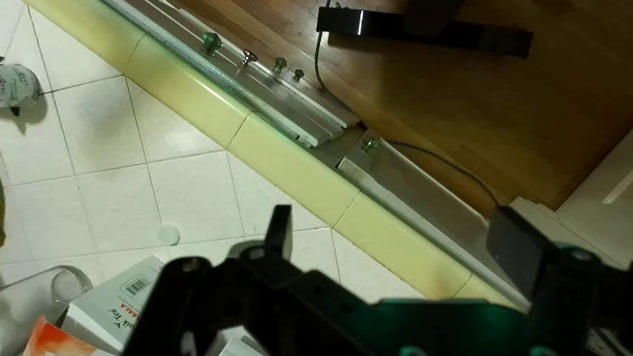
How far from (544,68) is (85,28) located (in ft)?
2.880

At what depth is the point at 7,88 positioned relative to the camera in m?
0.433

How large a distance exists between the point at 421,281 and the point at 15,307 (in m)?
0.475

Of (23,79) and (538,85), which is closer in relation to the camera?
(23,79)

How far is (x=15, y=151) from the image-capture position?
0.495 metres

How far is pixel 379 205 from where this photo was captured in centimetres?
40.8

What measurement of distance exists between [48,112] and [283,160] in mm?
315

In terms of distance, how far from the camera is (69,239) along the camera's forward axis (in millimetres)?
502

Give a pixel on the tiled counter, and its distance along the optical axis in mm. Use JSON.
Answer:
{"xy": [112, 128], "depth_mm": 454}

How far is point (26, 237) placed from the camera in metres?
0.517

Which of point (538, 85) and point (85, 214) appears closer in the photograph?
point (85, 214)

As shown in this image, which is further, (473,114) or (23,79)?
(473,114)

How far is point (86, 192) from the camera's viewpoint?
481mm

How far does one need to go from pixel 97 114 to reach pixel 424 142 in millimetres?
704

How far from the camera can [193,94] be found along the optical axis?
0.421 meters

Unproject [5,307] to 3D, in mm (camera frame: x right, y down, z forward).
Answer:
(-361, 151, 429)

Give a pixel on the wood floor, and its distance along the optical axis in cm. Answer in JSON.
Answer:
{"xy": [422, 99], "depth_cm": 88.9}

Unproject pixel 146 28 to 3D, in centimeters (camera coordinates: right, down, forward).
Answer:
(-19.6, -17.2, 42.5)

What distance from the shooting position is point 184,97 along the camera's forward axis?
42.4 cm
